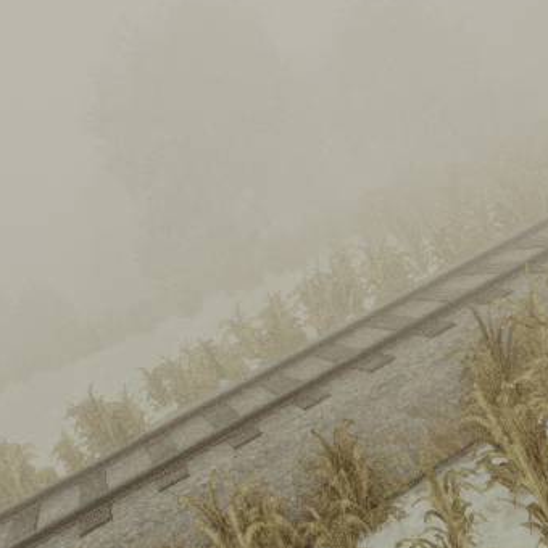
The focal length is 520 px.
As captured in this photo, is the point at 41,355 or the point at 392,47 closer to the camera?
the point at 41,355

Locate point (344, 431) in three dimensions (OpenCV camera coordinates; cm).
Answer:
(72, 168, 537)

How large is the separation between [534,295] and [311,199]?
106 ft

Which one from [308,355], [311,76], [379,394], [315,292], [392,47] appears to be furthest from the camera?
[311,76]

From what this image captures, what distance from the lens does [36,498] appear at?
806 cm

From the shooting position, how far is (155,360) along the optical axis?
68.7ft

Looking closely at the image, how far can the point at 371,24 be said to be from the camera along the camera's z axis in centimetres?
3247

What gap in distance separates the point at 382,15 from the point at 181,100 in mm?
13253

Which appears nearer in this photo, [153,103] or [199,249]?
[153,103]

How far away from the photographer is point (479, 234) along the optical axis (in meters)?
14.9

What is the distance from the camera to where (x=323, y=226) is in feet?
90.1

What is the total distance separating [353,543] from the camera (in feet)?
16.7

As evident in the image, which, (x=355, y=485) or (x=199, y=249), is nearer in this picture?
(x=355, y=485)

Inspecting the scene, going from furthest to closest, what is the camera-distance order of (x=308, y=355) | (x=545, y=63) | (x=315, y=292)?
(x=545, y=63)
(x=315, y=292)
(x=308, y=355)

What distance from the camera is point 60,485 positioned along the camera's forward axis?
821 cm

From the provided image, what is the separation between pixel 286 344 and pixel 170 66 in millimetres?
20754

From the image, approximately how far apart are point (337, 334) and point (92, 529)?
5631 mm

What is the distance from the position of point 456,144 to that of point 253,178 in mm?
12915

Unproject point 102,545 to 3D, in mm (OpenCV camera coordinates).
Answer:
(-2262, 3569, 6187)

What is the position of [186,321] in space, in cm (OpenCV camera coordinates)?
(-469, 259, 2653)
